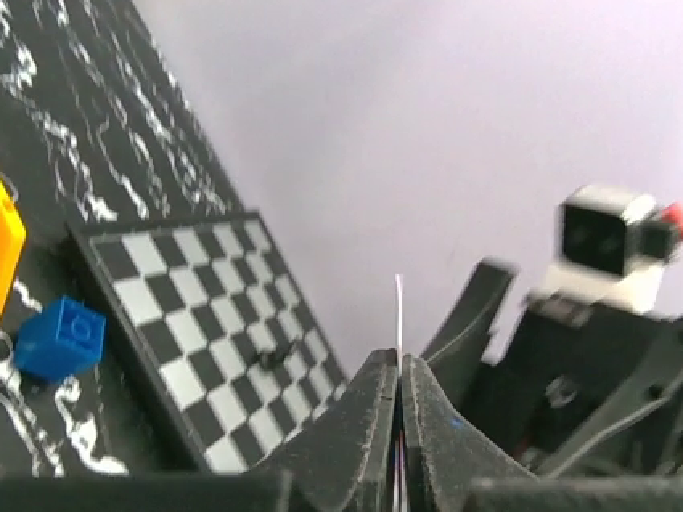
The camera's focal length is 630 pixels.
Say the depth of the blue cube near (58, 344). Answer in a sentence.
Looking through the camera, the blue cube near (58, 344) is about 0.371 m away.
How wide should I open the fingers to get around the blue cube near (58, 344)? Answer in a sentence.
The real width of the blue cube near (58, 344) is roughly 0.051 m.
